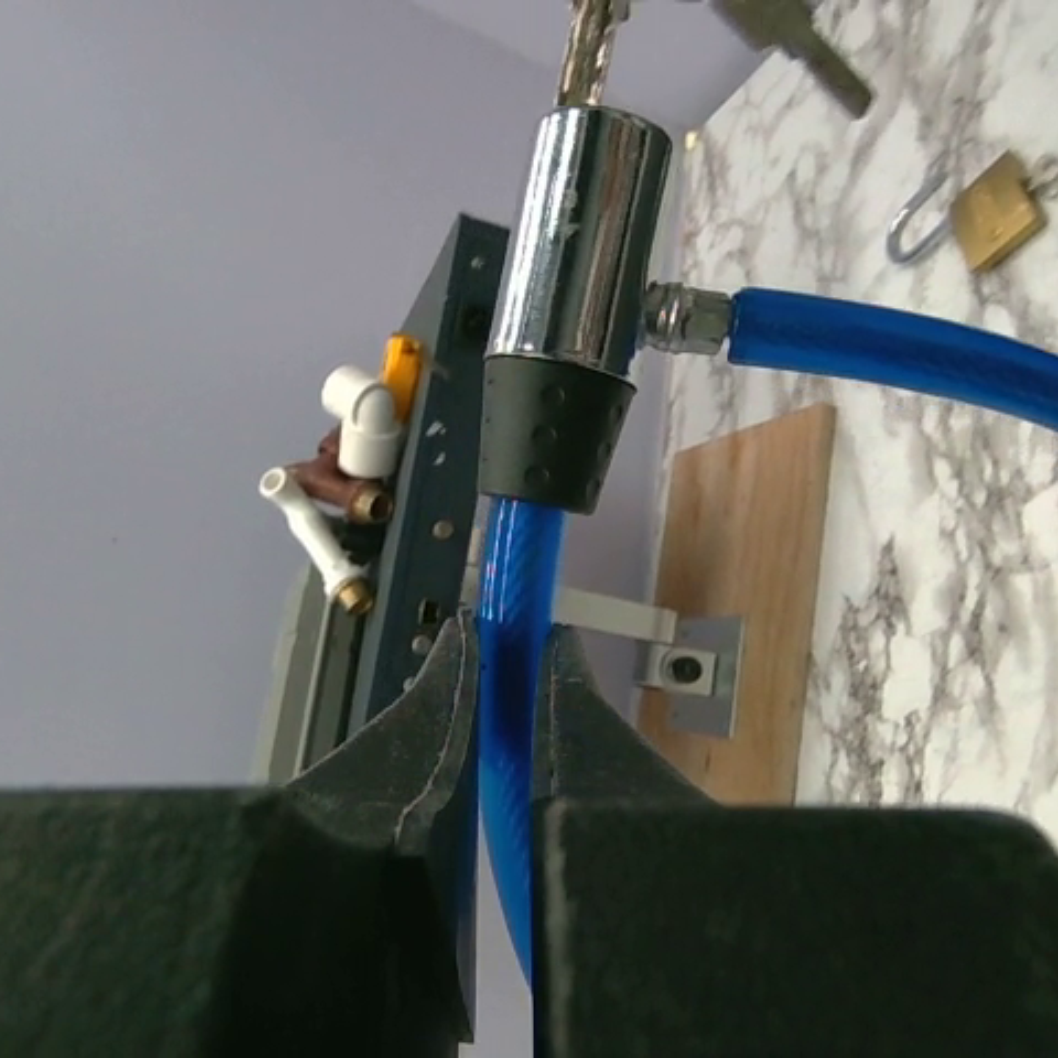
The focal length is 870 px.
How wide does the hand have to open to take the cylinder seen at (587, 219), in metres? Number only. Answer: 0.021
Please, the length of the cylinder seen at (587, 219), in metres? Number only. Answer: 0.038
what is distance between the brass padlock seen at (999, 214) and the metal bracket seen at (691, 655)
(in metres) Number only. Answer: 0.385
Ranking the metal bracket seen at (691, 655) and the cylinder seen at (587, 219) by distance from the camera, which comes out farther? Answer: metal bracket
